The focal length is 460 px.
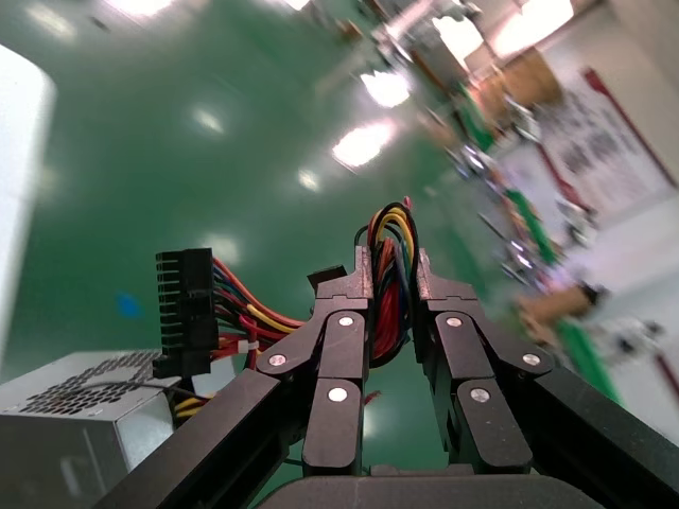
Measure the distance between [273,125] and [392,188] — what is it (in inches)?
60.01

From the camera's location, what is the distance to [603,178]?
6.761m

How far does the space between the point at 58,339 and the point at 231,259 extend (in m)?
0.844

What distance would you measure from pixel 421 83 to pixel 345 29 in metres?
2.578

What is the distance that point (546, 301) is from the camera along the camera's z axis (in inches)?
225.79

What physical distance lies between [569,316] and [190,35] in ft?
17.060

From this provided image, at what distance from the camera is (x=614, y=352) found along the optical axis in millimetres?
5949

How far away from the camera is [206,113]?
248.6cm

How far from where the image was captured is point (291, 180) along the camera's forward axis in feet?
9.342

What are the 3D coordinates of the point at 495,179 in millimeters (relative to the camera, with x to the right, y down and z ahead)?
(2638, -1260, 7699)

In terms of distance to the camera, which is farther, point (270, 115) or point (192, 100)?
point (270, 115)

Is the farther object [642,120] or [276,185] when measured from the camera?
[642,120]

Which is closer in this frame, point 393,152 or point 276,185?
point 276,185

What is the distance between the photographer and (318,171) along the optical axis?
3.209 m

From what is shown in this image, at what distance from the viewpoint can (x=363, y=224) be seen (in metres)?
3.354

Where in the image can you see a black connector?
(186, 309)

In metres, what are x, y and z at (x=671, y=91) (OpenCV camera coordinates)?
(4.764, -2.344, 6.407)

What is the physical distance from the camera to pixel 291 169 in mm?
2915

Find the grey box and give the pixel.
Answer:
[67,424]
